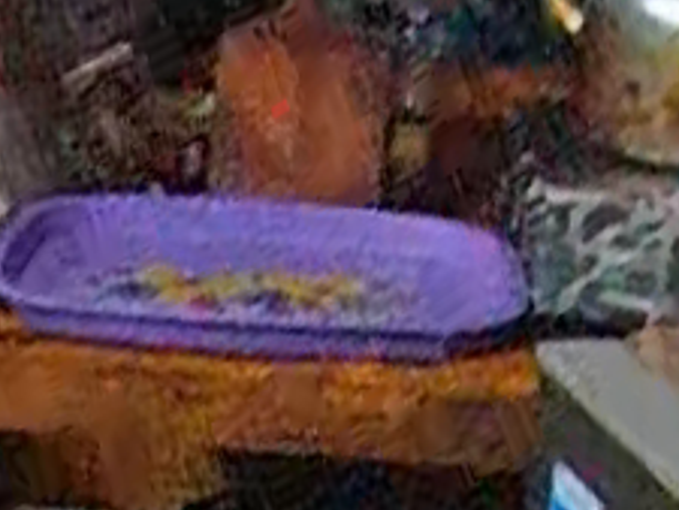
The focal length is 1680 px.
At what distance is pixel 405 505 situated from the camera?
4.644 feet

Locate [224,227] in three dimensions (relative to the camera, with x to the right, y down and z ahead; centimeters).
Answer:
(-9.9, -2.3, 144.6)

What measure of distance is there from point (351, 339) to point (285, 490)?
7.94 inches

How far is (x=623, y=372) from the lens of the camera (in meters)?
0.926

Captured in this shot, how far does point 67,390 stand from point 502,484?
0.363m

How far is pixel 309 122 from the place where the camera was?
5.869 feet

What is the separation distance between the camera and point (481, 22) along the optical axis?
1679mm

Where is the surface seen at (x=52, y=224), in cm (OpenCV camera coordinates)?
(-23.8, -2.5, 138.5)

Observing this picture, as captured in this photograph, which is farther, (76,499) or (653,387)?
(76,499)

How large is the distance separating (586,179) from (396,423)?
0.248m

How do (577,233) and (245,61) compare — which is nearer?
(577,233)

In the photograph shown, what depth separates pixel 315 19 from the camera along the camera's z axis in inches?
66.41

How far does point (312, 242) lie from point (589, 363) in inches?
21.82

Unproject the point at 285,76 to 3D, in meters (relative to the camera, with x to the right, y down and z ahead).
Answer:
(-0.056, -0.182, 1.711)

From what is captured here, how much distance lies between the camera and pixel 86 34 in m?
1.558

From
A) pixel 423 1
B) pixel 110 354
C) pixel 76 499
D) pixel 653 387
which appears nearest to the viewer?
pixel 653 387

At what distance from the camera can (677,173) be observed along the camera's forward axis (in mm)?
1336

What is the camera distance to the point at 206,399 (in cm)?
130.4

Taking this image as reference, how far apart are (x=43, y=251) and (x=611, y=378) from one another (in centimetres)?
65.3

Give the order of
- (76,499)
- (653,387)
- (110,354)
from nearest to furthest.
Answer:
(653,387) → (110,354) → (76,499)

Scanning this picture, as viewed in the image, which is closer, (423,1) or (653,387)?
(653,387)

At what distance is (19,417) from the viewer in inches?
52.56

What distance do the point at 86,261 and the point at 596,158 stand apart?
0.431 m
